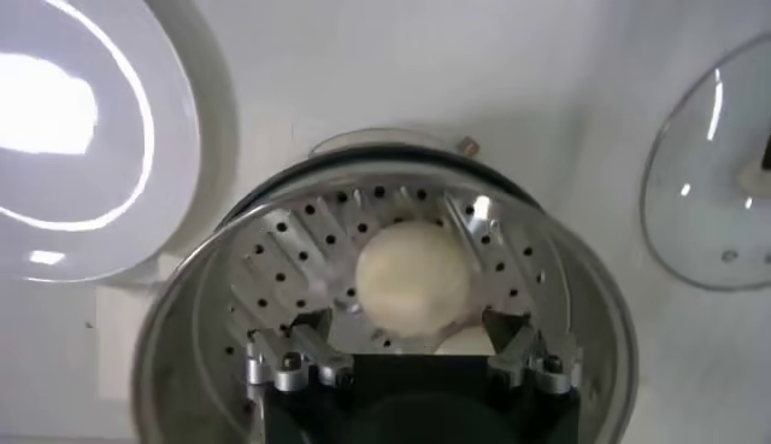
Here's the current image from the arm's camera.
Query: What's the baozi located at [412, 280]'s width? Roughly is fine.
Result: Looks like 3 in.
